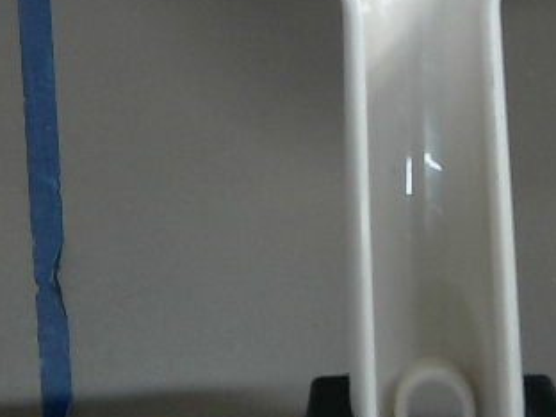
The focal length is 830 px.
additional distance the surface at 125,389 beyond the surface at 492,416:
13.9 cm.
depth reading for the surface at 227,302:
27.4 cm.
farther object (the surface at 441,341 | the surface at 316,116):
The surface at 316,116.
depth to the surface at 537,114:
25.1 cm.
